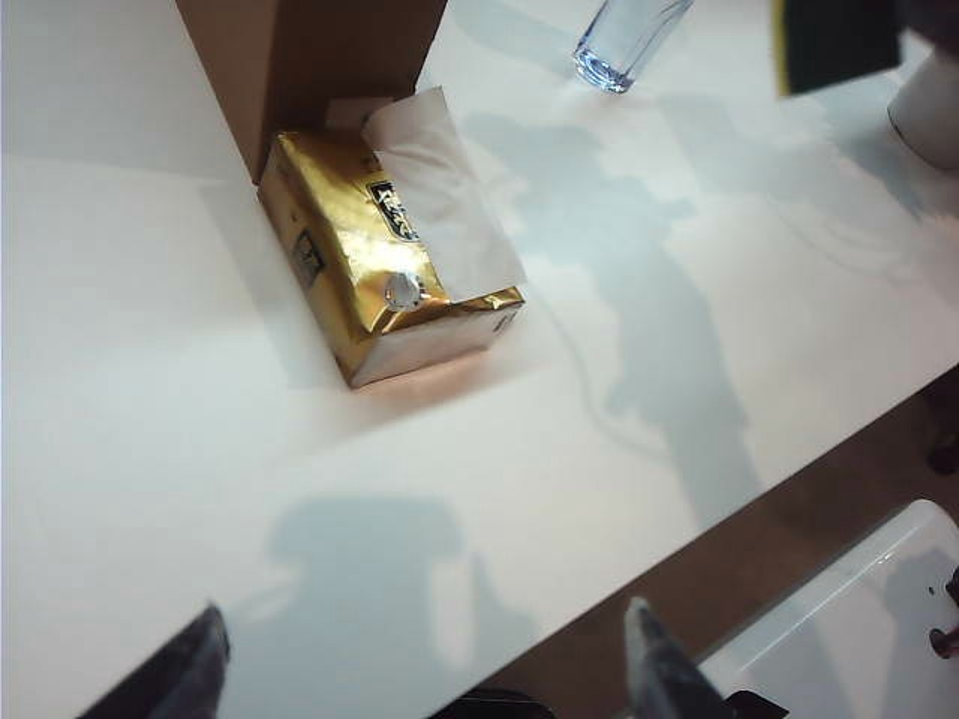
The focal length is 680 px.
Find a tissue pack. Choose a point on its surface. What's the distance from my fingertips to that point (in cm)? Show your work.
Where the fingertips would meet: at (425, 634), depth: about 9.5 cm
Tissue pack: at (387, 318), depth: about 34.3 cm
Ahead = object depth - fingertip depth = 34.3 - 9.5 = 24.8 cm
Right of the fingertips: about -4.4 cm
Down from the fingertips: about -6.0 cm
Straight-line distance = sqrt(ahead^2 + right^2 + down^2) = sqrt(24.8^2 + (-4.4)^2 + (-6.0)^2) = 25.9 cm
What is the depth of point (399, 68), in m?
0.379
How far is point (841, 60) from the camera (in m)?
0.393
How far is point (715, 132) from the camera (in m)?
0.660
